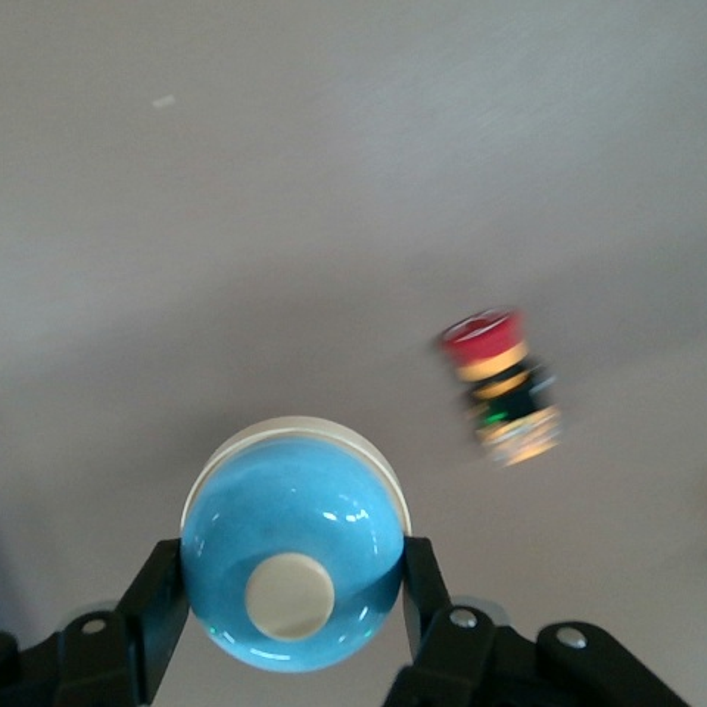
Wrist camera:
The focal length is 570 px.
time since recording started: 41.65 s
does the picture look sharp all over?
no, it's a bit soft, and the small object on the right is blurred.
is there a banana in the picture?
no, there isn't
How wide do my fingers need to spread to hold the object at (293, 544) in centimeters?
Probably around 5.6 centimeters.
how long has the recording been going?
it's been going for 41.65 seconds.
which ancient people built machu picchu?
the inca built machu picchu.
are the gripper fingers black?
yes, they are
